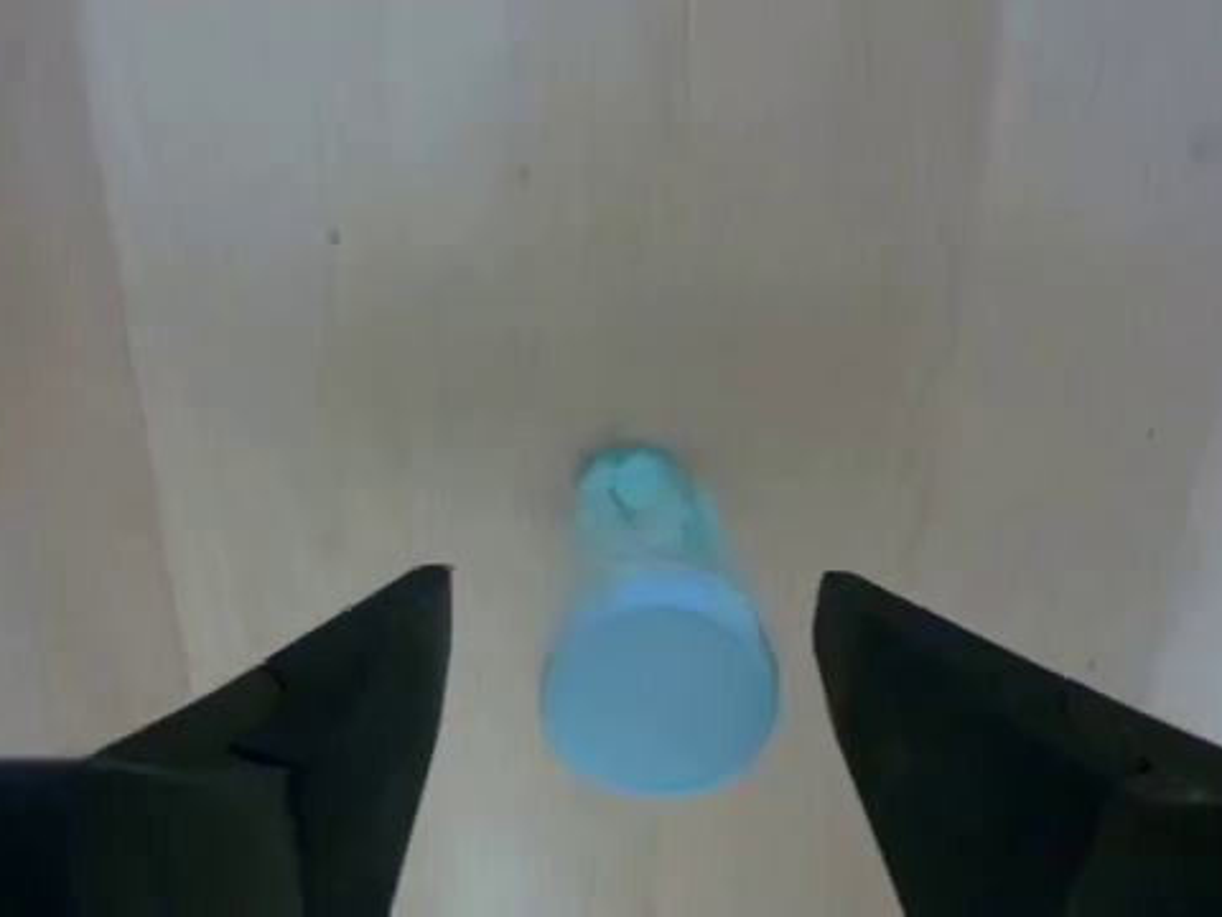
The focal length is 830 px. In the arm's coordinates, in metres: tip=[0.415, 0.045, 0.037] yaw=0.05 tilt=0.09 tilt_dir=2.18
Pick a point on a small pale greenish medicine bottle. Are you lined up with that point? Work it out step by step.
Small pale greenish medicine bottle: at (658, 668)
Going straight down, the gripper lands at: (638, 610)
Gap right in the picture ≈ 0.001 m
Gap up in the picture ≈ 0.004 m
Picture right, in the arm's axes = (cos(yaw), sin(yaw)) = (cos(0.05), sin(0.05)) = (0.999, 0.050)
Picture up, in the arm's axes = (-sin(yaw), cos(yaw)) = (-0.050, 0.999)
Move = gap right × picture right + gap up × picture up = 0.001 × (0.999, 0.050) + 0.004 × (-0.050, 0.999) = (0.001, 0.004) m
New position = tip + move = (0.415, 0.045) + (0.001, 0.004) = (0.416, 0.049) m
Distance to move = √(0.001² + 0.004²) = 0.004 m
Lined up (within 0.02 m)? 0.004 < 0.02, so yes
